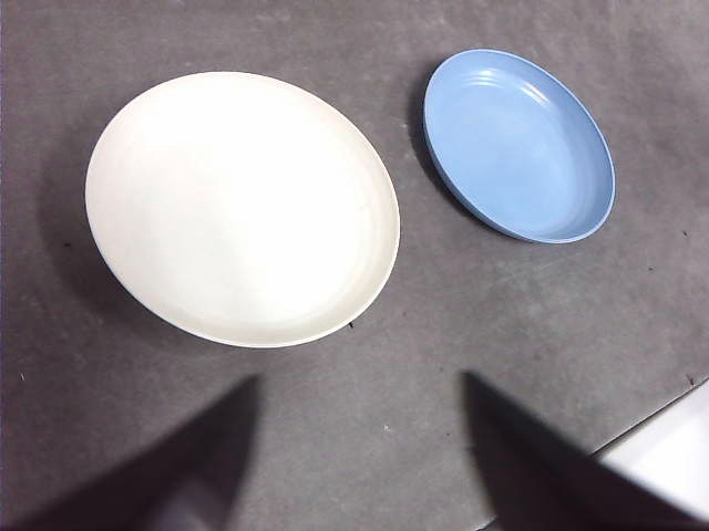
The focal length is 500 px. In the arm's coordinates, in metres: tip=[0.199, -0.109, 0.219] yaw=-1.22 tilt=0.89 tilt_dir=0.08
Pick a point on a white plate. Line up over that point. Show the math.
White plate: at (242, 209)
Spot straight below the gripper: (253, 472)
Gap right in the picture ≈ -0.027 m
Gap up in the picture ≈ 0.164 m
Picture right, in the arm's axes = (cos(yaw), sin(yaw)) = (cos(-1.22), sin(-1.22)) = (0.344, -0.939)
Picture up, in the arm's axes = (-sin(yaw), cos(yaw)) = (0.939, 0.344)
Move = gap right × picture right + gap up × picture up = -0.027 × (0.344, -0.939) + 0.164 × (0.939, 0.344) = (0.145, 0.082) m
Target = tip + move = (0.199, -0.109) + (0.145, 0.082) = (0.344, -0.027) m
Length of the move = √(0.145² + 0.082²) = 0.167 m
Lined up before the move (within 0.02 m)? 0.167 ≥ 0.02, so no
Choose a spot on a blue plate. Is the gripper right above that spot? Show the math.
Blue plate: at (517, 148)
Spot straight below the gripper: (253, 472)
Gap right in the picture ≈ 0.215 m
Gap up in the picture ≈ 0.289 m
Picture right, in the arm's axes = (cos(yaw), sin(yaw)) = (cos(-1.22), sin(-1.22)) = (0.344, -0.939)
Picture up, in the arm's axes = (-sin(yaw), cos(yaw)) = (0.939, 0.344)
Move = gap right × picture right + gap up × picture up = 0.215 × (0.344, -0.939) + 0.289 × (0.939, 0.344) = (0.345, -0.102) m
Target = tip + move = (0.199, -0.109) + (0.345, -0.102) = (0.544, -0.211) m
Length of the move = √(0.345² + (-0.102)²) = 0.360 m
Lined up (within 0.02 m)? 0.360 ≥ 0.02, so no
